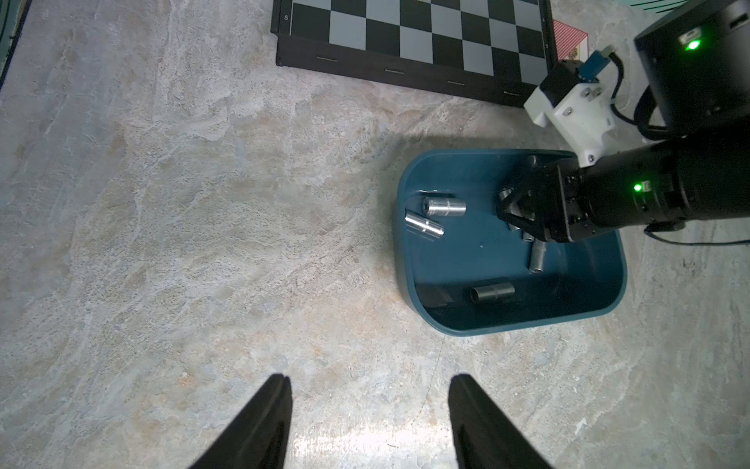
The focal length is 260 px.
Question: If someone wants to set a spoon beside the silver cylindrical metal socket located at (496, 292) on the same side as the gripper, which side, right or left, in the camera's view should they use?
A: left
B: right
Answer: A

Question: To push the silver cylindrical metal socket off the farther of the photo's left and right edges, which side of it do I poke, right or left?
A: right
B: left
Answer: A

